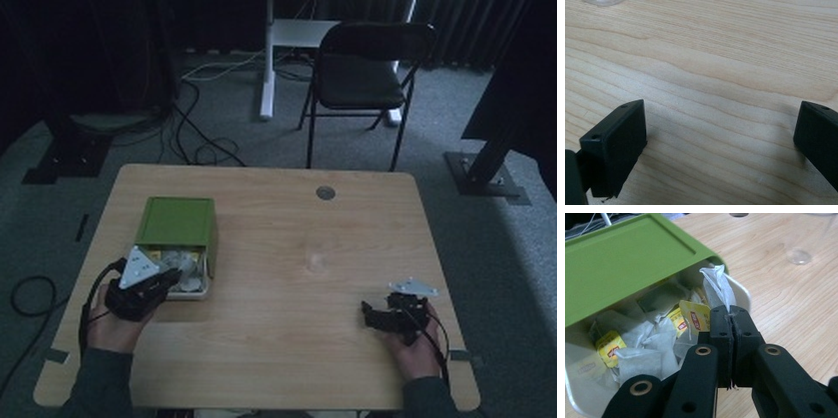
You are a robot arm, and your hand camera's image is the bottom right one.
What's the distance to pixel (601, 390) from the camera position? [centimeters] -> ~15.6 centimeters
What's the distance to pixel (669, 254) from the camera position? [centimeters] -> ~17.0 centimeters
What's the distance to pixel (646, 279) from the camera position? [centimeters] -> ~14.7 centimeters
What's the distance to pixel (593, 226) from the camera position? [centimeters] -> ~176.1 centimeters
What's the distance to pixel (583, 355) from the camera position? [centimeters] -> ~15.7 centimeters
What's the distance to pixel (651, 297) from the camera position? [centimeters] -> ~22.0 centimeters
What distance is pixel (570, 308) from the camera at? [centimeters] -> ~13.6 centimeters
